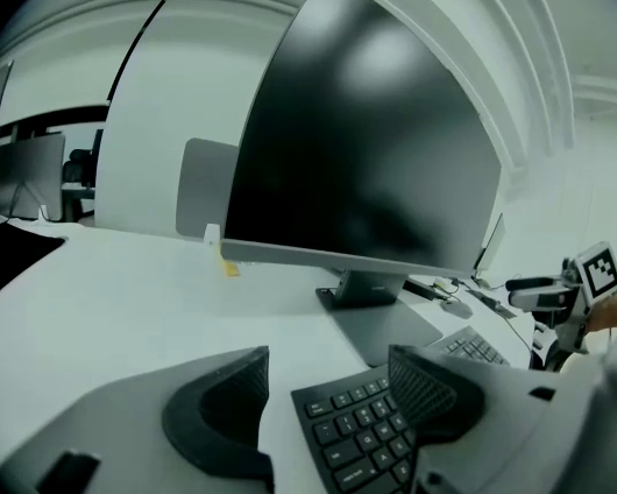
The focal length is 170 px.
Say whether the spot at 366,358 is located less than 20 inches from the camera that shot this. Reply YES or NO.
YES

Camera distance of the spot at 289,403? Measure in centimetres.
Approximately 13.4 centimetres.

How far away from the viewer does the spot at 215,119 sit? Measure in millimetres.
Roughly 368 millimetres.

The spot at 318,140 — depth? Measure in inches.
Estimated at 5.3 inches.

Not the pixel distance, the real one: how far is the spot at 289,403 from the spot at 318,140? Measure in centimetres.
Around 23.8 centimetres.

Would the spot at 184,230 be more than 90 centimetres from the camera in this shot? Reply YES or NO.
NO

